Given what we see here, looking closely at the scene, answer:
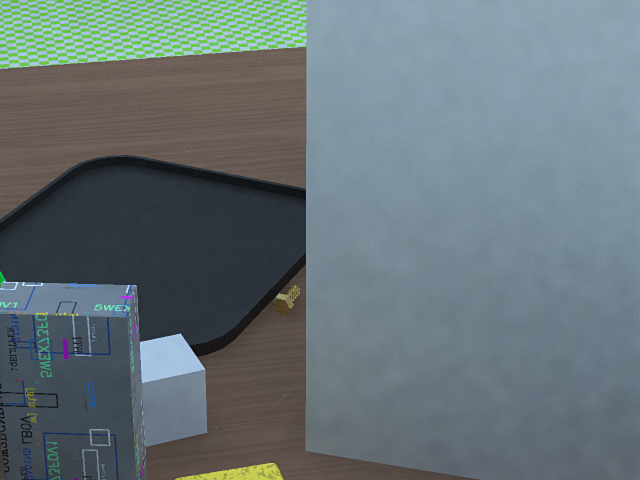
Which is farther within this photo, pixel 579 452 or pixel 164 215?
pixel 164 215

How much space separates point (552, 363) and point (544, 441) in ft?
0.205

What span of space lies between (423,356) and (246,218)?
0.421 metres

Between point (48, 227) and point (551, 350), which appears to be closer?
point (551, 350)

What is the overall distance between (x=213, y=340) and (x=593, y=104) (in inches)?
16.41

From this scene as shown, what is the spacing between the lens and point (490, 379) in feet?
3.617

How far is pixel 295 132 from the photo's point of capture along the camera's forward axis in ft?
5.500

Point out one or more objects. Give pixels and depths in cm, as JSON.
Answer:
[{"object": "tray", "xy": [163, 242], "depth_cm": 145.1}, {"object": "bolt", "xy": [286, 300], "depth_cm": 133.6}]

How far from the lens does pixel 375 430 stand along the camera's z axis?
1.146 m

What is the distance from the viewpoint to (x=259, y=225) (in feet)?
4.861

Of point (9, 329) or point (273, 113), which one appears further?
point (273, 113)

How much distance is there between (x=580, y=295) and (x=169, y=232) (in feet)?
1.687

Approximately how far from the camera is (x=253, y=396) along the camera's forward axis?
1.234 meters

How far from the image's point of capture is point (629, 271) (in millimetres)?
1039

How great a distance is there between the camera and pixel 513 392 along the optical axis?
43.39 inches

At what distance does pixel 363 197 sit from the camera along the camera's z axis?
3.498ft

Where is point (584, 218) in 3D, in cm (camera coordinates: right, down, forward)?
(16.7, -1.4, 103.1)

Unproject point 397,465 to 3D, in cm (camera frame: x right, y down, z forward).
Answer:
(5.5, 16.0, 115.5)
